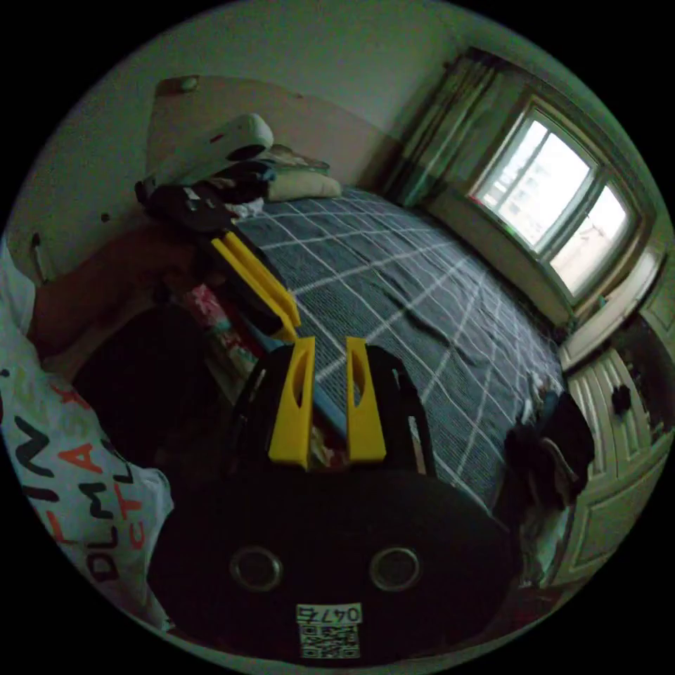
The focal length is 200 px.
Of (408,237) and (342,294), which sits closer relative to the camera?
(342,294)

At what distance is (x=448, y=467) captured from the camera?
0.350m

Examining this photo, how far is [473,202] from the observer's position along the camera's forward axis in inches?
52.74

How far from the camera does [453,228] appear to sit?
1.583m

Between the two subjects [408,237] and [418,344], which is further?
[408,237]

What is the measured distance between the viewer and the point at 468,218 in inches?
56.79

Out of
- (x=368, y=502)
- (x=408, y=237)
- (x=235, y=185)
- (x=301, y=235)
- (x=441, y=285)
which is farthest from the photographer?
(x=408, y=237)

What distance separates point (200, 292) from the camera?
362mm

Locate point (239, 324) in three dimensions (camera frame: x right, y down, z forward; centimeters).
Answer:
(-19.5, -3.4, 35.6)

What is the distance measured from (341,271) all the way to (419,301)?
11.44 inches

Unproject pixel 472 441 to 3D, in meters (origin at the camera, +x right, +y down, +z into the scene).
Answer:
(0.345, 0.258, 0.411)

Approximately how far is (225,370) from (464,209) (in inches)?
87.18

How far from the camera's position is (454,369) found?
0.531 metres

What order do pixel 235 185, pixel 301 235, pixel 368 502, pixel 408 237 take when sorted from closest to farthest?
pixel 368 502 → pixel 235 185 → pixel 301 235 → pixel 408 237

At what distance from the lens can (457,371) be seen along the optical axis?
53.1 cm

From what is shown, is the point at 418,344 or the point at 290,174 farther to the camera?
the point at 290,174

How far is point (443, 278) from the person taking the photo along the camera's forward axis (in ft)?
2.811

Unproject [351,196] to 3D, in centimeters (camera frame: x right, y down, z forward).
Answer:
(7.7, -98.5, 113.8)

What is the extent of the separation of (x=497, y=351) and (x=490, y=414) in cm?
36.3

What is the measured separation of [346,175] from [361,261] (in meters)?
1.276

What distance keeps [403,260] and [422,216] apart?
1.246 metres

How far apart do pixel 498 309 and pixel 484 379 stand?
2.501ft

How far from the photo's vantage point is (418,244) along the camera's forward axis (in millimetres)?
1004
